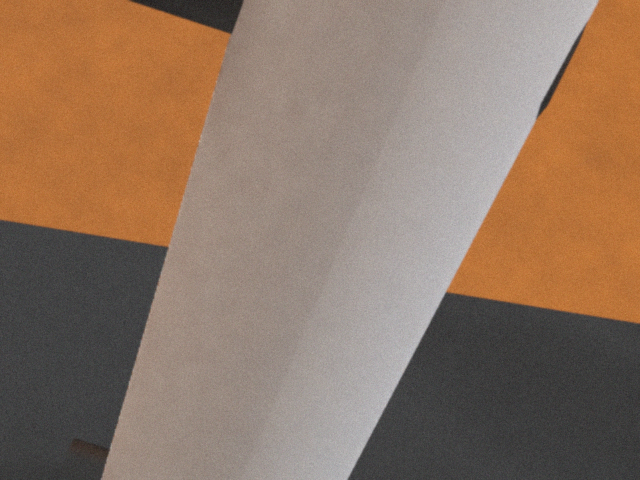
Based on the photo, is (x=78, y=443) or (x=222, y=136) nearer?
(x=222, y=136)

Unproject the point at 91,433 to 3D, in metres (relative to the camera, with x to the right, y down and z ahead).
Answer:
(-0.104, 0.088, 0.905)

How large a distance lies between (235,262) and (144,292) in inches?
16.65

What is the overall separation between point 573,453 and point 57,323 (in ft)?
0.822

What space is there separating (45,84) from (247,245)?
5.134 feet

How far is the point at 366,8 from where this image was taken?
42.4cm

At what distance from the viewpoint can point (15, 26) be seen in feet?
6.784

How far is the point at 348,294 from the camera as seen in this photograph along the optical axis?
1.684 ft

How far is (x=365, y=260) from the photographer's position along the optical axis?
19.67 inches

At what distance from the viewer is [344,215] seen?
48.3 cm

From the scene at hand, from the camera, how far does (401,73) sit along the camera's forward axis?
0.436m

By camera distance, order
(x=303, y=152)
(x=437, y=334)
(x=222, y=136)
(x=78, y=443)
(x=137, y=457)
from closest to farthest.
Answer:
(x=303, y=152), (x=222, y=136), (x=137, y=457), (x=78, y=443), (x=437, y=334)

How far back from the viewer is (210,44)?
210.2cm

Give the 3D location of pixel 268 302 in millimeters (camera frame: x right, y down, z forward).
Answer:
(-14, 16, 524)

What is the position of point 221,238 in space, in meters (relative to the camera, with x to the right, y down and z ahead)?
(-0.026, 0.000, 0.520)

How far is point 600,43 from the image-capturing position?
7.195 feet

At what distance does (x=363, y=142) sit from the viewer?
1.505 ft

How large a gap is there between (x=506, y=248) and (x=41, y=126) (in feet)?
1.619

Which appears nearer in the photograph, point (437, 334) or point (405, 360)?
point (405, 360)

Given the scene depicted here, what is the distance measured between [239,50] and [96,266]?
473 millimetres

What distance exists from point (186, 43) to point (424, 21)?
66.60 inches

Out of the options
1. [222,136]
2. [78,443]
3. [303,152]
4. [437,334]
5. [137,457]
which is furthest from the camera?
[437,334]
